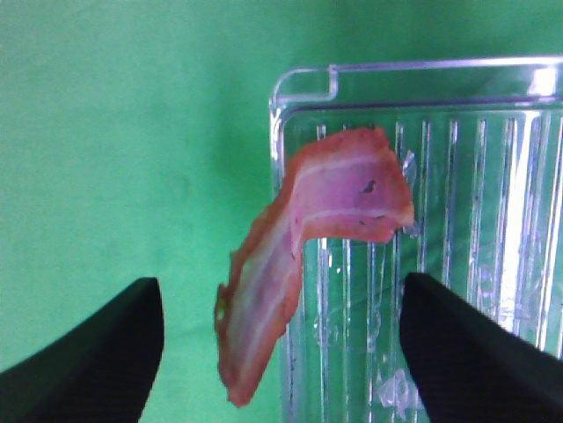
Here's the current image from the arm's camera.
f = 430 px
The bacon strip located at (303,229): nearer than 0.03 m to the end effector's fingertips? no
